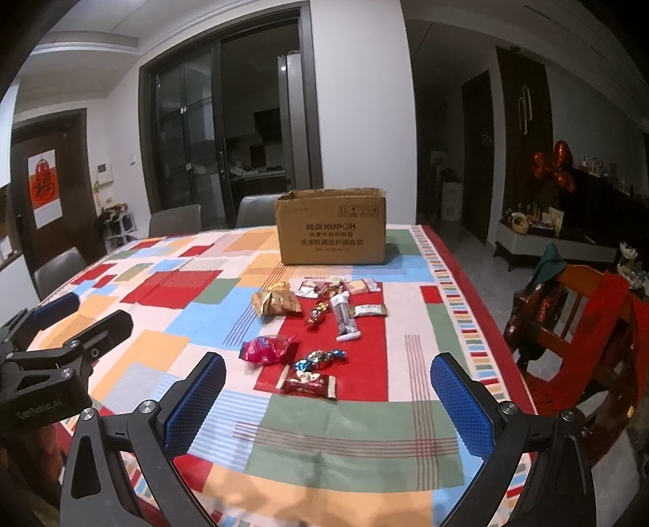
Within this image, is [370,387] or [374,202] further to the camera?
[374,202]

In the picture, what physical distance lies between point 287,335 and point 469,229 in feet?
11.028

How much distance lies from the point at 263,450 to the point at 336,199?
440mm

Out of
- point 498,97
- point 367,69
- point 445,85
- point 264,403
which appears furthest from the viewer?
point 445,85

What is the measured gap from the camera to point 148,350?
0.325 meters

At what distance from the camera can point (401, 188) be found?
1458 mm

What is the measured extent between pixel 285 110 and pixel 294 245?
1.537 metres

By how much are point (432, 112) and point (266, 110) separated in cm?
251.7

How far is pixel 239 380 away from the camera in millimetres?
283

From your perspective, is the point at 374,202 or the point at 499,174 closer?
the point at 374,202

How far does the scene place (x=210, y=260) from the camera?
0.651 meters

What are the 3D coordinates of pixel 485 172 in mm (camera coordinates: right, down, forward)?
(1849, -1249, 2328)

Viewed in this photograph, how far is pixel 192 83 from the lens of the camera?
1299mm

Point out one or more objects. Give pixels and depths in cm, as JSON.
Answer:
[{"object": "pink packet", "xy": [266, 350], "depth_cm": 29.9}, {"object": "dark red packet", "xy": [309, 384], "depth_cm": 25.6}, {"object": "gold bag", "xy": [276, 304], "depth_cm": 38.9}, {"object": "open cardboard box", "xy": [331, 227], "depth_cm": 51.2}, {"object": "long grey bar", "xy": [345, 320], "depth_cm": 35.5}, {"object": "blue foil candy", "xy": [321, 359], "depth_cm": 29.3}]

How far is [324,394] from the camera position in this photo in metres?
0.253

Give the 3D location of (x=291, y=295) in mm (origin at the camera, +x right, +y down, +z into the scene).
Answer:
(-62, 28, 428)

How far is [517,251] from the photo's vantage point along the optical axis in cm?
181.2

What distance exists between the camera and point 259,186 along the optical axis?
3.487 metres
